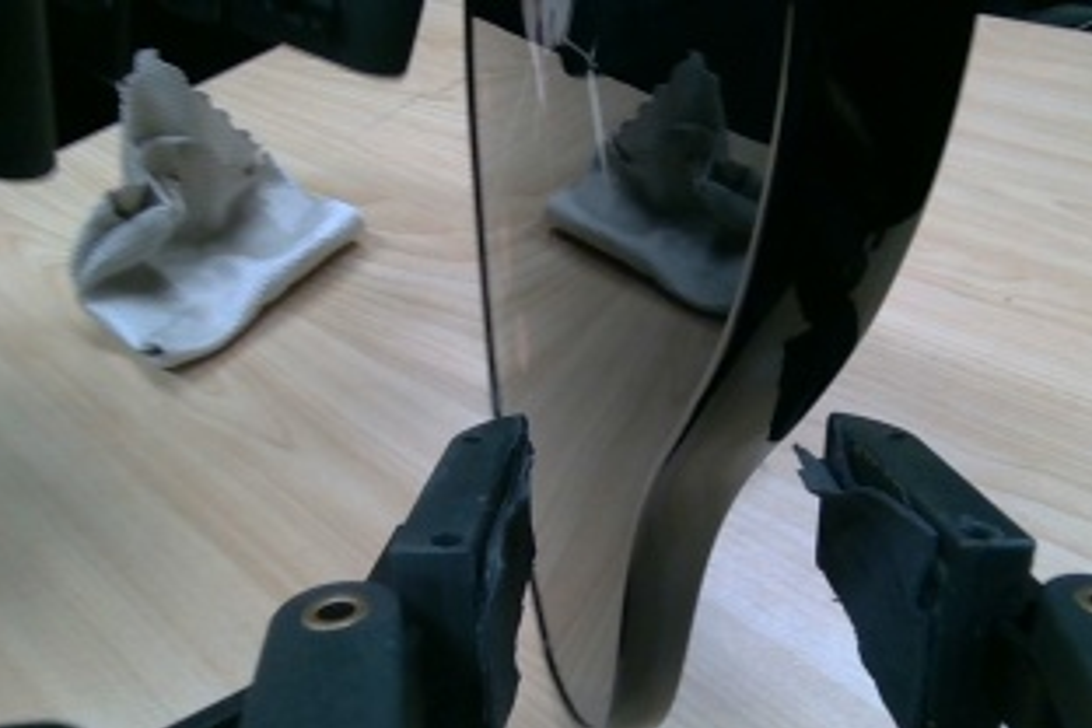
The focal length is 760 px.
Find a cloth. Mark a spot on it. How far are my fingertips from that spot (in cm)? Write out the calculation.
Where the fingertips would meet: pixel (674, 464), depth ≈ 11.2 cm
Cloth: pixel (204, 236), depth ≈ 34.4 cm
Forward = object depth − fingertip depth = 34.4 − 11.2 = 23.2 cm
Right of the fingertips ≈ -19.5 cm
Down from the fingertips ≈ -9.0 cm
Distance = √(forward² + right² + down²) = √(23.2² + (-19.5)² + (-9.0)²) = 31.6 cm
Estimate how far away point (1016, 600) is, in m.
0.07
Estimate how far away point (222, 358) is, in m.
0.31
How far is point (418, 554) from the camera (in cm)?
7.0
